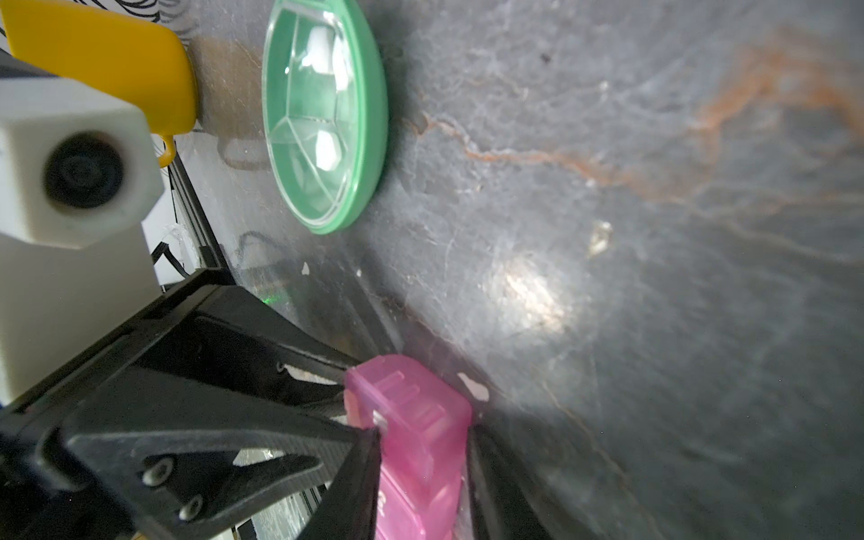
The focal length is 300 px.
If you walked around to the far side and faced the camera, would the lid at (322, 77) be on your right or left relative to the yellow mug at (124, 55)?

left

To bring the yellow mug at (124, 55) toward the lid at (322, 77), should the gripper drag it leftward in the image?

no

